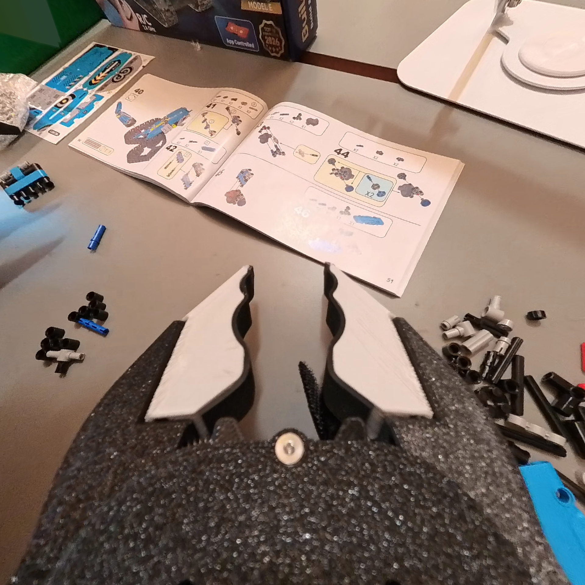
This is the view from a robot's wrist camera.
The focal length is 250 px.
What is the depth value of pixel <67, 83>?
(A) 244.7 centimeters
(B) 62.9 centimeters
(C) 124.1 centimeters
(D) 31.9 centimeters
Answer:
D
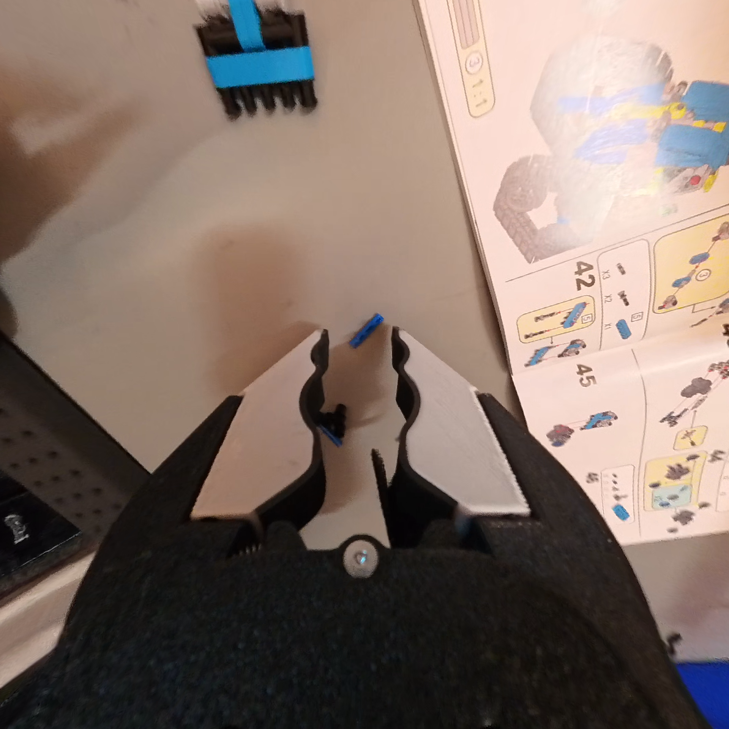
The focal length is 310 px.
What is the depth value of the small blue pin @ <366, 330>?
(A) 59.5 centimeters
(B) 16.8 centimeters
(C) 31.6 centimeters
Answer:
B
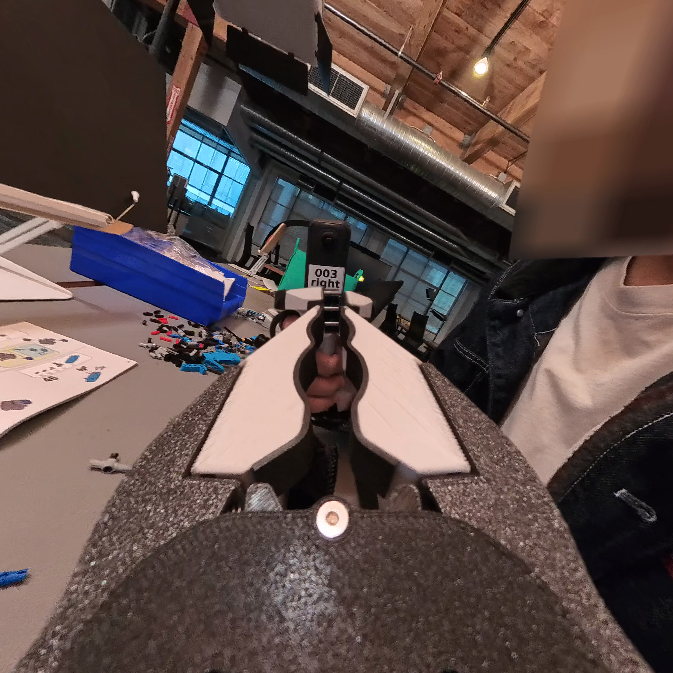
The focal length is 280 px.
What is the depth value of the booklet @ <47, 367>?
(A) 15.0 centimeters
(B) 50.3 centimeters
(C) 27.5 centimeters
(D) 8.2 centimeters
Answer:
C
